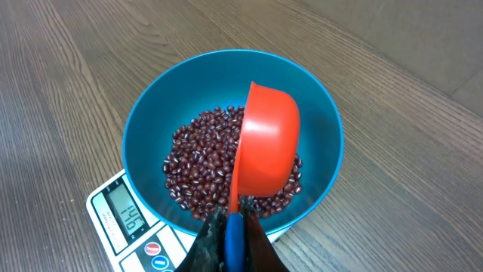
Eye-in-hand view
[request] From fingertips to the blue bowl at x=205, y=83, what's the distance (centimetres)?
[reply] 18.1 cm, roughly.
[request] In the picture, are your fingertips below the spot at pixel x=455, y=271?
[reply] No.
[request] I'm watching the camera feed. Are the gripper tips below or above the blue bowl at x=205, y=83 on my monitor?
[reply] The gripper tips appear below the blue bowl at x=205, y=83 in the picture.
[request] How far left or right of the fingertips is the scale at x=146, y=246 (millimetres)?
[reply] It's 87 mm left.
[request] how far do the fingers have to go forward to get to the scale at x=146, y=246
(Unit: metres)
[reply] Something like 0.090 m.
